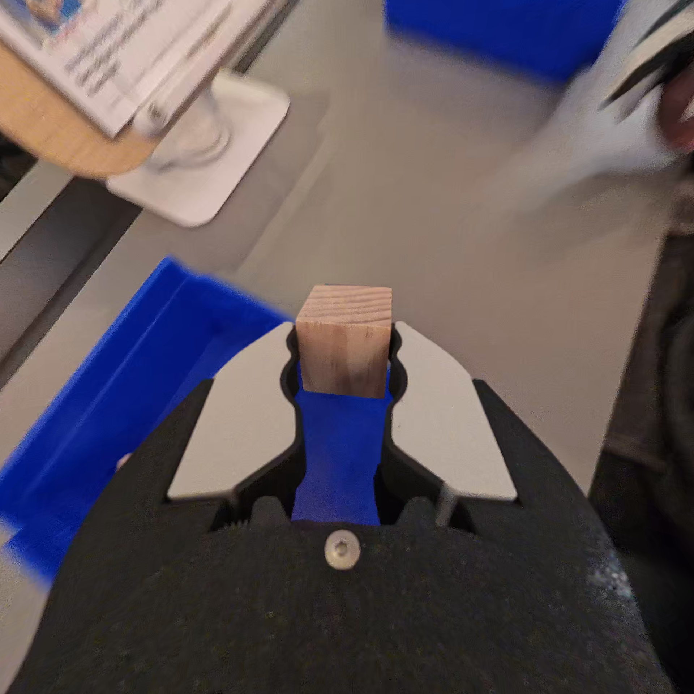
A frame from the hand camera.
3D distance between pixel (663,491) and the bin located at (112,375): 57.5 centimetres
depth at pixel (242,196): 36.8 centimetres
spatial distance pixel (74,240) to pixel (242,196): 21.5 centimetres
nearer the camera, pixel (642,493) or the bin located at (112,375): the bin located at (112,375)
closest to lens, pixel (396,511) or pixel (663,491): pixel (396,511)
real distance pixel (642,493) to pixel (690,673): 15.4 centimetres
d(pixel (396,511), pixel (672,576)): 31.9 centimetres
